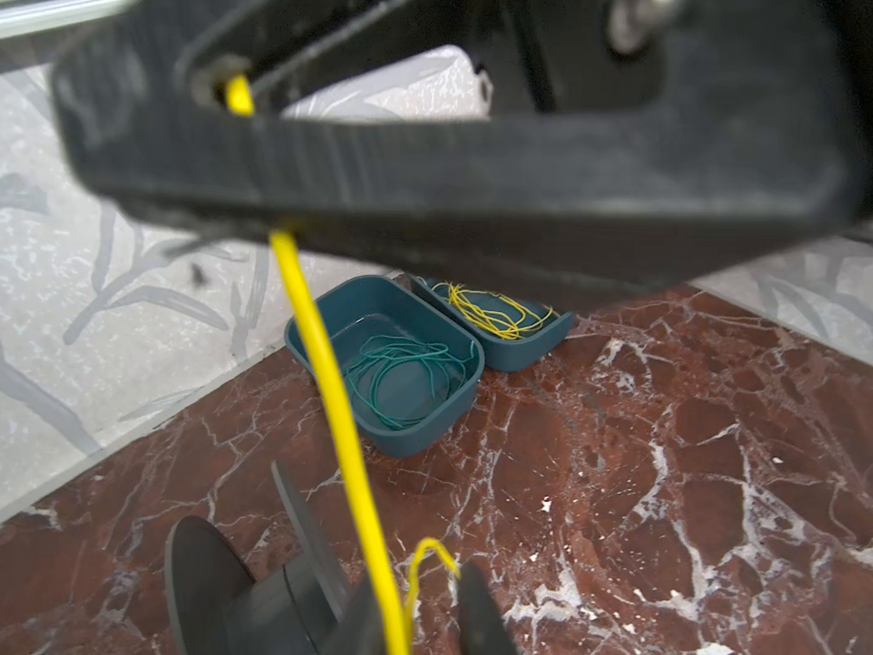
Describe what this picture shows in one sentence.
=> A yellow wire runs through a black gripper part in the foreground, with an empty dark spool and two teal containers of coiled wire on a reddish-brown marbled surface behind it.
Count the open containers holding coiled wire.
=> There are two containers holding coiled wire.
How deep is the black spool located at 219,610 relative to the fingertips, in the gripper's pointing direction, in inches? Roughly is fine.
=> 4
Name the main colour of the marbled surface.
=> Reddish brown
